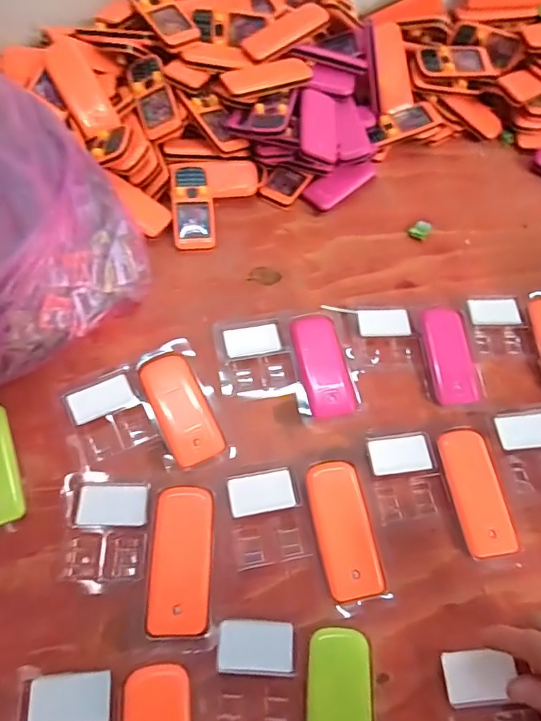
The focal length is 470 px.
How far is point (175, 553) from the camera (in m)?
0.357
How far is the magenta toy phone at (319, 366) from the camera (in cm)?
45.4
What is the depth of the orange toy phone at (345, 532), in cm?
38.4
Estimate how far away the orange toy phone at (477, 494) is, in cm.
40.7
